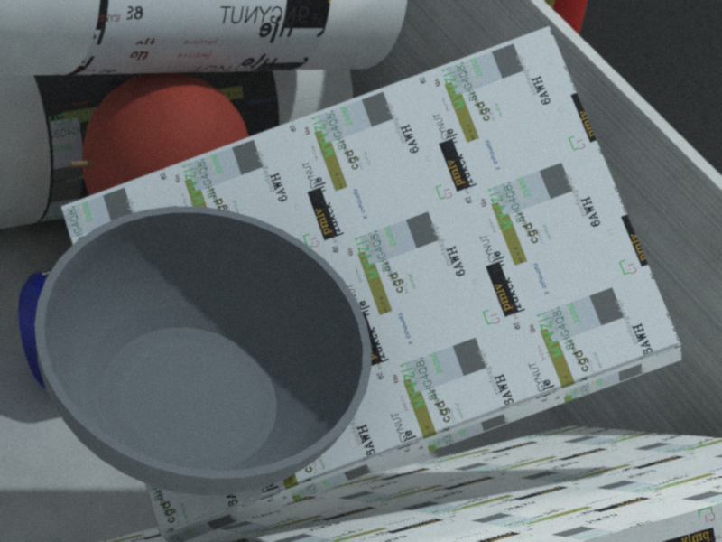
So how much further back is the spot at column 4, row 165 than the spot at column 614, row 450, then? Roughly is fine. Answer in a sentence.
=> That's about 141 millimetres.
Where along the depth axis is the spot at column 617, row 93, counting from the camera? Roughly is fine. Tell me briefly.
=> Around 853 millimetres.
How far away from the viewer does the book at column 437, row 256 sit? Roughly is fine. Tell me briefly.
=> Around 750 millimetres.
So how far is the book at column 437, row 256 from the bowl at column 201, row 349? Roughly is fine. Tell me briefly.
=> Straight line: 90 millimetres.
